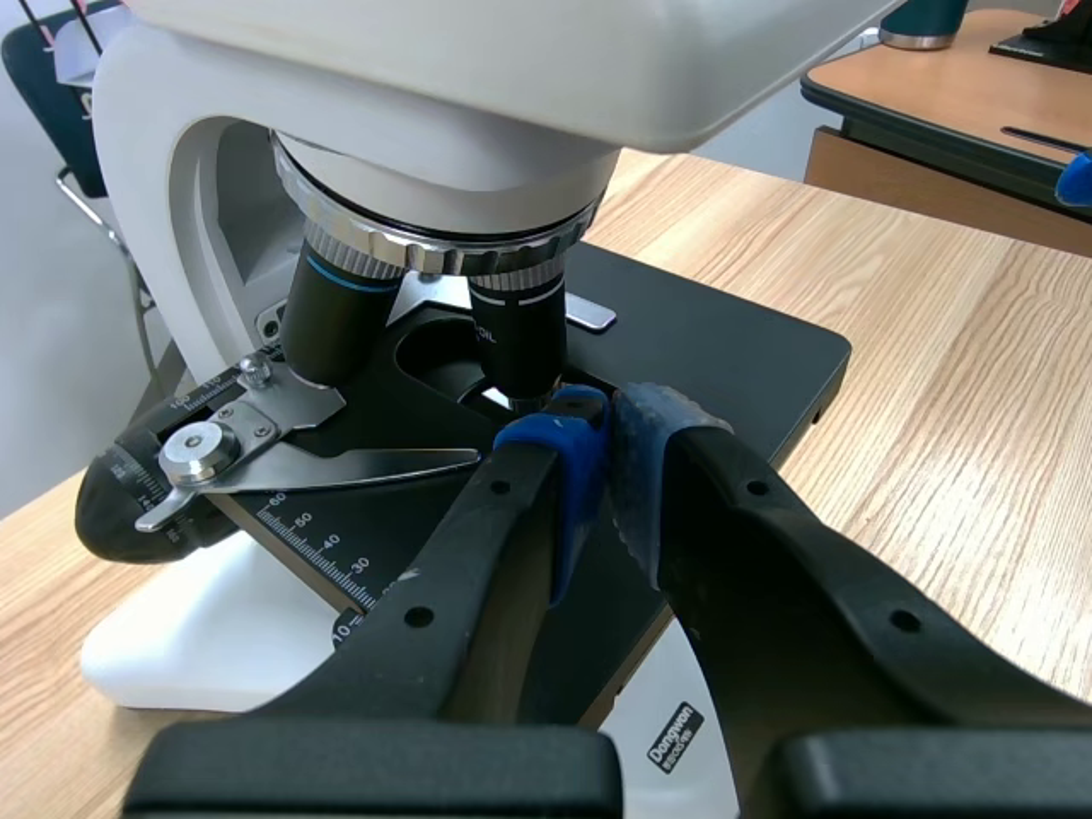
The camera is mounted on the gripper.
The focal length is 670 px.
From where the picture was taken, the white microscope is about 0.118 meters away.
